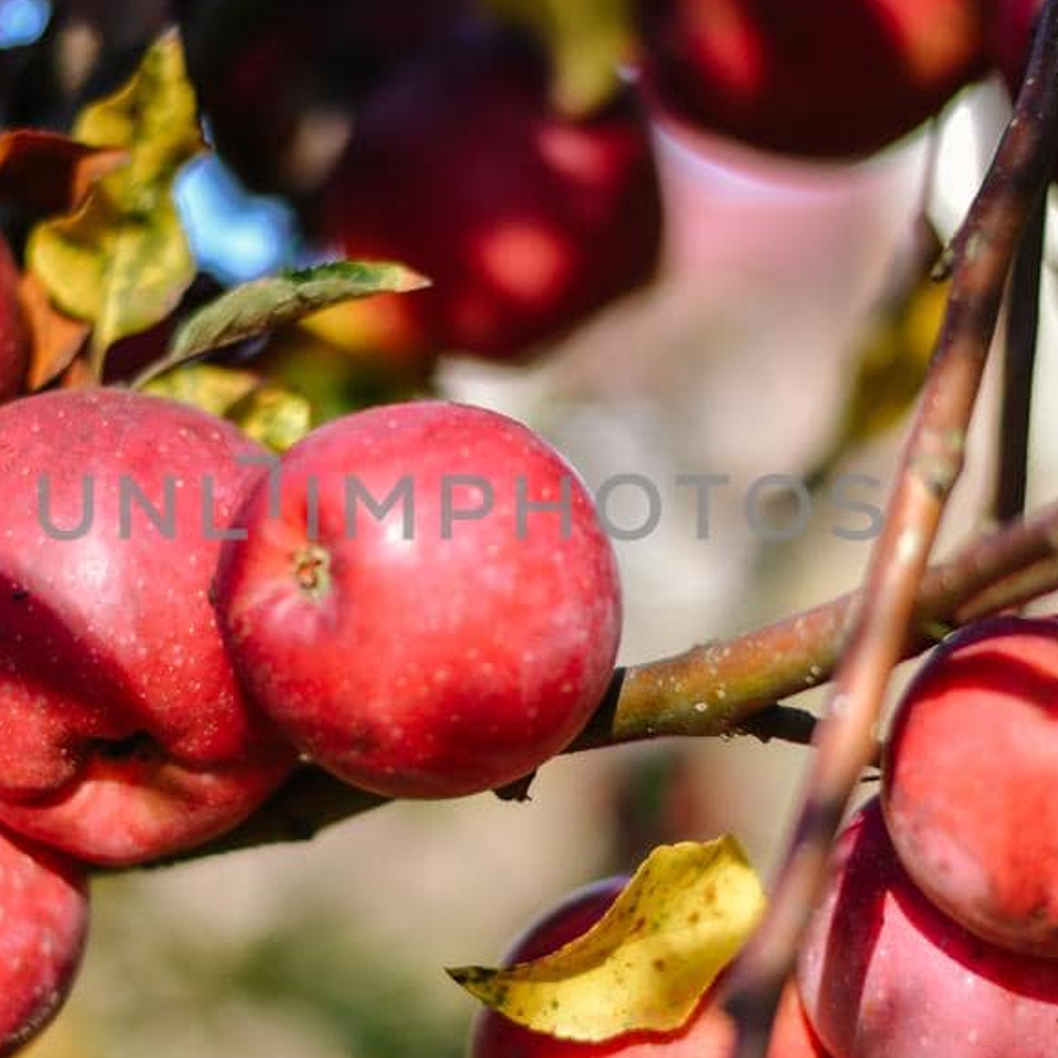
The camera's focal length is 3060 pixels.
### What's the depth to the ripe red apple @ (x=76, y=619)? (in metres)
approx. 0.448 m

